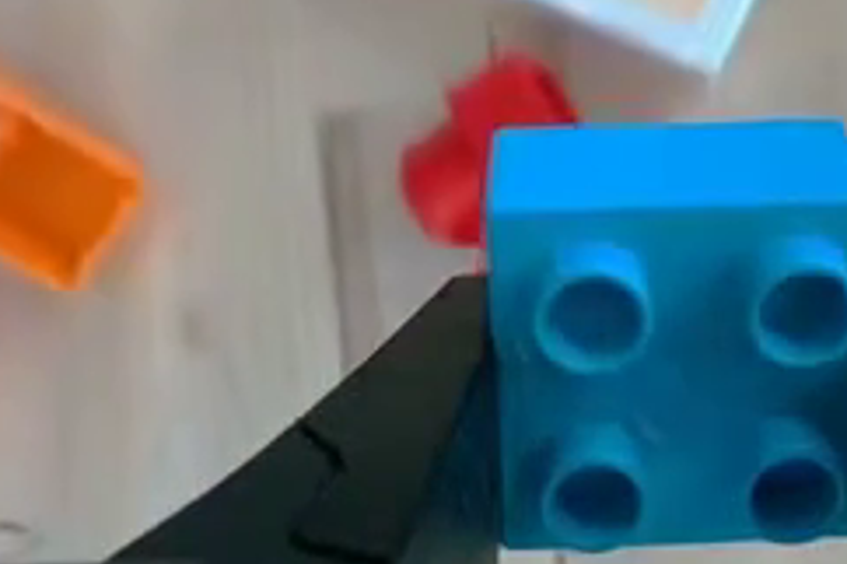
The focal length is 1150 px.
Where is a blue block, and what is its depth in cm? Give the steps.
Pixel: (691, 334)
Opposite edges: (686, 126), (701, 546)
Size in the image = sqrt((701 - 686)^2 + (546 - 126)^2) = 420 px
Real size ≈ 3.5 cm
Depth = focal length * real size / size in the image = 1150 * 3.5 / 420 = 9.6 cm
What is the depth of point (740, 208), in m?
0.09
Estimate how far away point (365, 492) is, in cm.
6.6
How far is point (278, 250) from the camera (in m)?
0.27
